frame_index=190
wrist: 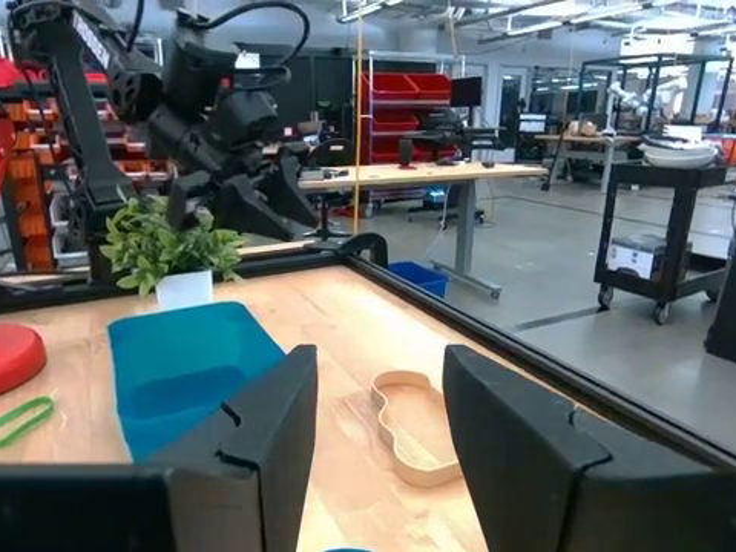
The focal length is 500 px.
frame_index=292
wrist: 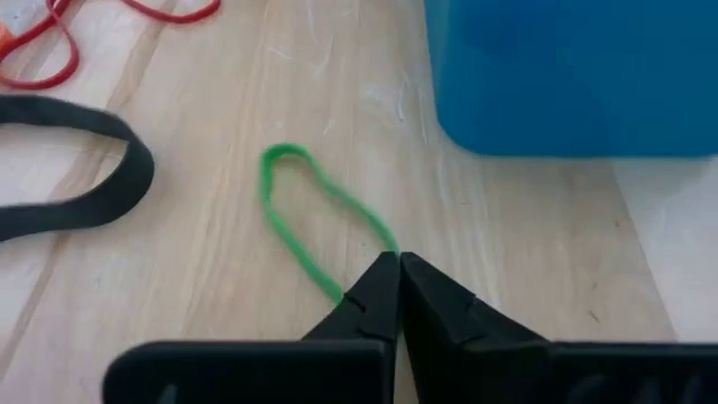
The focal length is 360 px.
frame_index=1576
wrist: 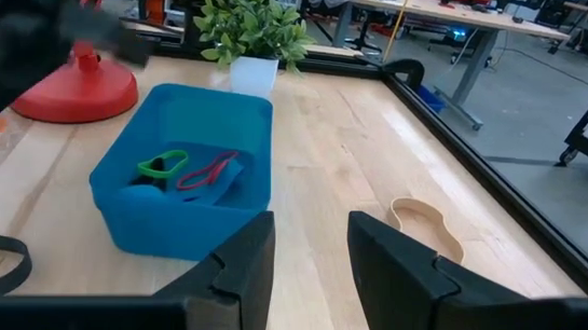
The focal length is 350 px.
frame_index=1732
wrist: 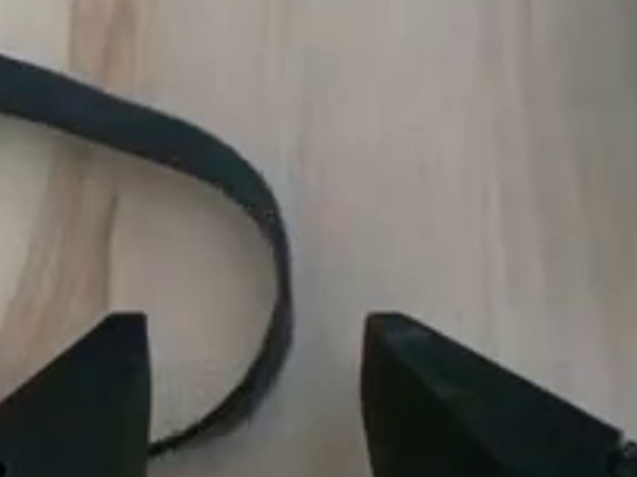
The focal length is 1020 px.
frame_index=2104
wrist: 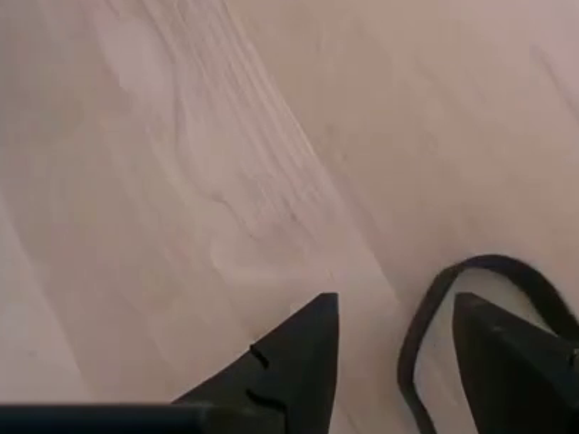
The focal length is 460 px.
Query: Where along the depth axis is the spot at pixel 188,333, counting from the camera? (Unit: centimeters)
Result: ~15 centimetres
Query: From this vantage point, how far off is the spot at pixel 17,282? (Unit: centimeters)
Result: ~15 centimetres
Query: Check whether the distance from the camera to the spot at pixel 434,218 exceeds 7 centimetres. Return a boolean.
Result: True
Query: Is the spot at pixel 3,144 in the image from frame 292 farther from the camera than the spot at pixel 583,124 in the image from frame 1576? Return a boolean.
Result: False
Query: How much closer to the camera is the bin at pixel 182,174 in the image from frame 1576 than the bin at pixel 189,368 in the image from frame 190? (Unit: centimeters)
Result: 13 centimetres
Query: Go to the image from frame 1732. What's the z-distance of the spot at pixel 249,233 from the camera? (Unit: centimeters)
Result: ~13 centimetres
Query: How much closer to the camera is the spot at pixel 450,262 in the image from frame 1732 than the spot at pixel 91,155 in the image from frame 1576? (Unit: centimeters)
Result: 22 centimetres
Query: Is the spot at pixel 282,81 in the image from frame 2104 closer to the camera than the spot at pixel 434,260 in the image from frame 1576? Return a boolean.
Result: False
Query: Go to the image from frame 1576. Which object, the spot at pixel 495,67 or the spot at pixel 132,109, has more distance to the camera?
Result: The spot at pixel 495,67
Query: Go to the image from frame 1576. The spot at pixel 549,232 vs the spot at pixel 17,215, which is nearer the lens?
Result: The spot at pixel 17,215
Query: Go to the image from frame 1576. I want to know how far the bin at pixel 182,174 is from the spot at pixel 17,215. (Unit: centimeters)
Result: ~14 centimetres
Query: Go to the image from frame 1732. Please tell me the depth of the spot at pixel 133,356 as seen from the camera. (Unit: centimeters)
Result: ~9 centimetres
